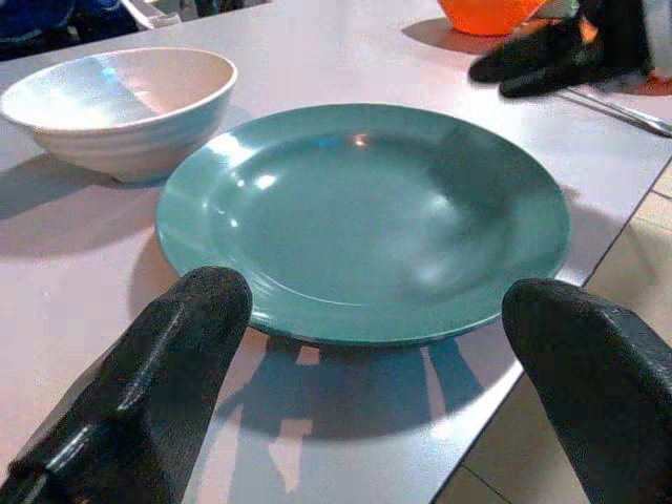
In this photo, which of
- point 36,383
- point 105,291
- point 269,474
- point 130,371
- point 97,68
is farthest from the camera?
point 97,68

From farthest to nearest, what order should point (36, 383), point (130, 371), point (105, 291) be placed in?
point (105, 291)
point (36, 383)
point (130, 371)

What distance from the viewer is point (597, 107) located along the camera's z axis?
1.331ft

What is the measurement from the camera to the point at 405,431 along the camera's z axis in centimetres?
16.7

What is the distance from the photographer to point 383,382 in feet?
0.600

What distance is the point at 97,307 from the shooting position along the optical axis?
22.2 cm

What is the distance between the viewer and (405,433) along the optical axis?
16.7cm

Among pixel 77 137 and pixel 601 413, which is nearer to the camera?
pixel 601 413

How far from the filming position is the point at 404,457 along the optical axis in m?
0.159

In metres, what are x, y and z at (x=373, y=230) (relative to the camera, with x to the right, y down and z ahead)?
(0.021, -0.013, 0.250)

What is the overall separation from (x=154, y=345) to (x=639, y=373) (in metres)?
0.073

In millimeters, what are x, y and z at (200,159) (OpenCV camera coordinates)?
(-88, -60, 271)

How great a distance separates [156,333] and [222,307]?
0.019 metres

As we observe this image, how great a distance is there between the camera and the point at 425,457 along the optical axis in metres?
0.159

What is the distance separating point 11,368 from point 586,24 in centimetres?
35.2

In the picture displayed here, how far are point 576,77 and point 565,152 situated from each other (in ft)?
0.333

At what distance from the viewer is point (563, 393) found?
0.080 metres

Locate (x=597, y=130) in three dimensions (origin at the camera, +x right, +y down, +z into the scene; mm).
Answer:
(230, -108, 372)

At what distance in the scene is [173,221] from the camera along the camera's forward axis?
0.228m

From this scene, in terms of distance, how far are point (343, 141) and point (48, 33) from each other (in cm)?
63.6

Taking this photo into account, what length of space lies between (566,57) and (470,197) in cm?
9.8

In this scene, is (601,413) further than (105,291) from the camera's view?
No

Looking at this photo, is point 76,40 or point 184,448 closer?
point 184,448
